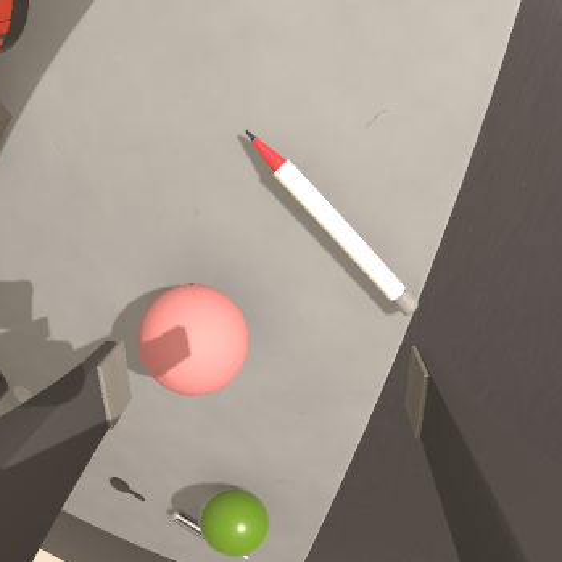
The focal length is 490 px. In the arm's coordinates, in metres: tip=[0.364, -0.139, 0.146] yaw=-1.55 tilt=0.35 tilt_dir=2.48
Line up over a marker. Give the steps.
Marker: at (337, 227)
Where the gripper would land: (362, 162)
Error right in the picture ≈ -0.010 m
Error up in the picture ≈ -0.033 m
Picture right, in the arm's axes = (cos(yaw), sin(yaw)) = (cos(-1.55), sin(-1.55)) = (0.021, -1.000)
Picture up, in the arm's axes = (-sin(yaw), cos(yaw)) = (1.000, 0.021)
Move = error right × picture right + error up × picture up = -0.010 × (0.021, -1.000) + (-0.033) × (1.000, 0.021) = (-0.033, 0.009) m
Target = tip + move = (0.364, -0.139) + (-0.033, 0.009) = (0.331, -0.130) m
Distance to move = √((-0.033)² + 0.009²) = 0.034 m
Lined up before moving (within 0.02 m)? 0.034 ≥ 0.02, so no
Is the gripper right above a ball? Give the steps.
Ball: at (192, 340)
Where the gripper would land: (362, 162)
Error right in the picture ≈ -0.077 m
Error up in the picture ≈ -0.084 m
Picture right, in the arm's axes = (cos(yaw), sin(yaw)) = (cos(-1.55), sin(-1.55)) = (0.021, -1.000)
Picture up, in the arm's axes = (-sin(yaw), cos(yaw)) = (1.000, 0.021)
Move = error right × picture right + error up × picture up = -0.077 × (0.021, -1.000) + (-0.084) × (1.000, 0.021) = (-0.086, 0.075) m
Target = tip + move = (0.364, -0.139) + (-0.086, 0.075) = (0.278, -0.064) m
Distance to move = √((-0.086)² + 0.075²) = 0.114 m
Lined up (within 0.02 m)? 0.114 ≥ 0.02, so no
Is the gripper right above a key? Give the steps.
Key: at (21, 393)
Where the gripper would land: (362, 162)
Error right in the picture ≈ -0.329 m
Error up in the picture ≈ -0.255 m
Picture right, in the arm's axes = (cos(yaw), sin(yaw)) = (cos(-1.55), sin(-1.55)) = (0.021, -1.000)
Picture up, in the arm's axes = (-sin(yaw), cos(yaw)) = (1.000, 0.021)
Move = error right × picture right + error up × picture up = -0.329 × (0.021, -1.000) + (-0.255) × (1.000, 0.021) = (-0.262, 0.324) m
Target = tip + move = (0.364, -0.139) + (-0.262, 0.324) = (0.102, 0.185) m
Distance to move = √((-0.262)² + 0.324²) = 0.417 m
Lined up (within 0.02 m)? 0.417 ≥ 0.02, so no
